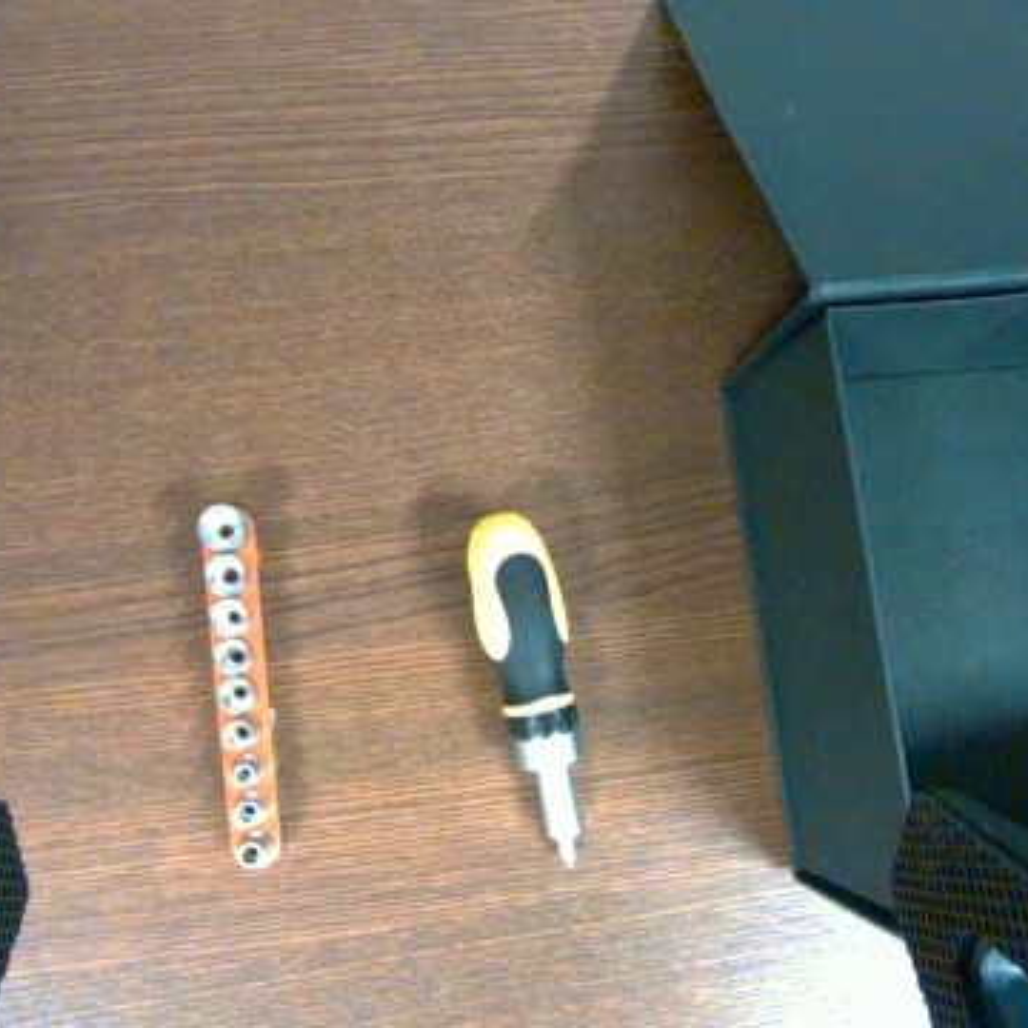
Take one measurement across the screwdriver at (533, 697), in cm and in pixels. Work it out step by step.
Physical span ≈ 11.8 cm
Edge pixels: (503, 516), (559, 854)
Span in the image = √((559 - 503)² + (854 - 516)²) = 343 px
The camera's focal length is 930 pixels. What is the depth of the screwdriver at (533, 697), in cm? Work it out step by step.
Distance = focal length × physical span / span in the image = 930 × 11.8 / 343 = 32.0 cm
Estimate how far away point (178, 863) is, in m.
0.313
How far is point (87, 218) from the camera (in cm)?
34.8
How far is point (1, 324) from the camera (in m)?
0.339
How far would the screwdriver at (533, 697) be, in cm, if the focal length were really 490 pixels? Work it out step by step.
Distance = focal length × physical span / span in the image = 490 × 11.8 / 343 = 16.9 cm
